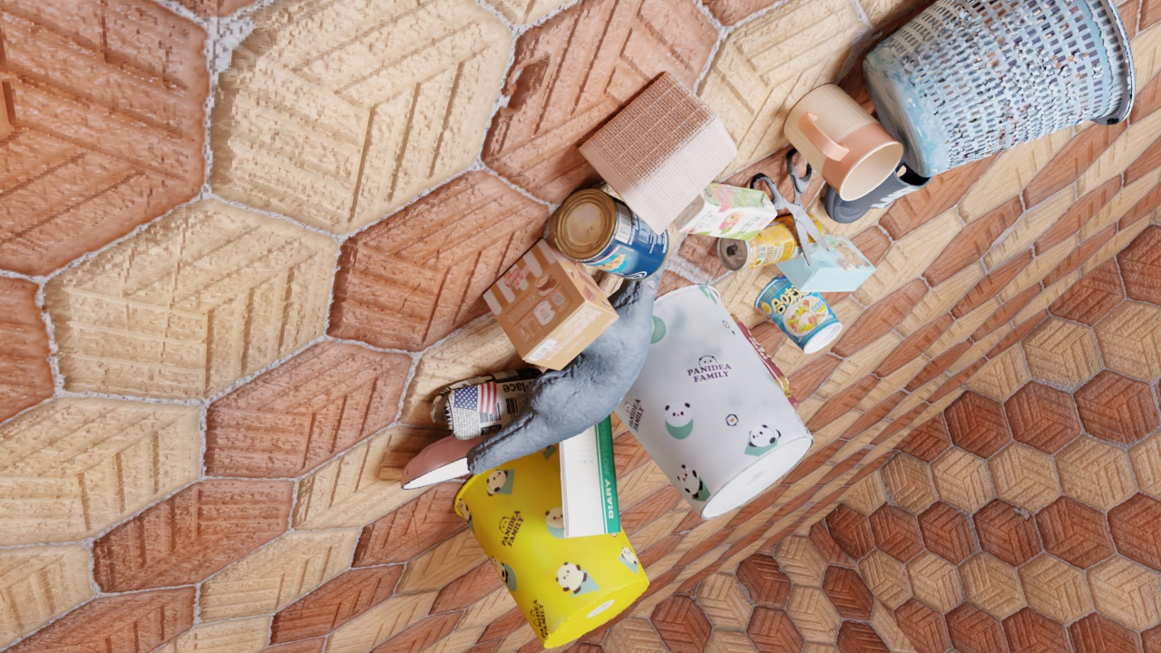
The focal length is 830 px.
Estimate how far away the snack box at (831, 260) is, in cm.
121.3
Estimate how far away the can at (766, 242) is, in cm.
108.6
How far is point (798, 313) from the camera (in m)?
1.230
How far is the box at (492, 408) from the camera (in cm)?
101.9
